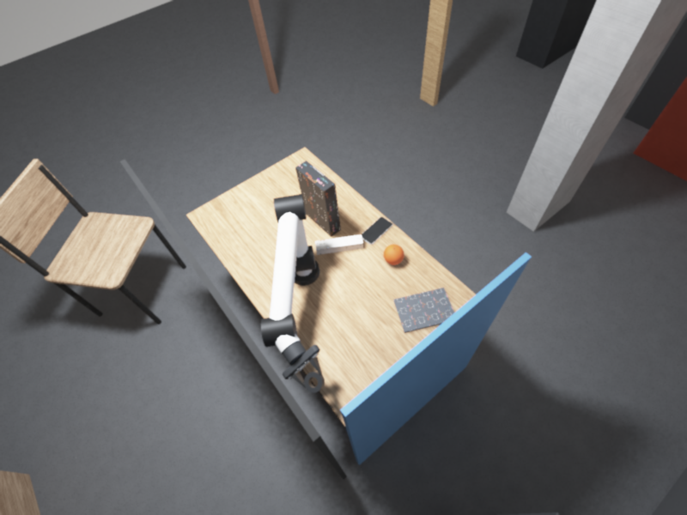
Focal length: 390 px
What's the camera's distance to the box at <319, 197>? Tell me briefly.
The depth of the box at <319, 197> is 1.55m.
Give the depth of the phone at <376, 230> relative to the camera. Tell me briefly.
The distance between the lens and the phone at <376, 230> is 1.70m.
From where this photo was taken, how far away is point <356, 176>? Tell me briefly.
Looking through the camera, point <356, 176> is about 2.82m away.
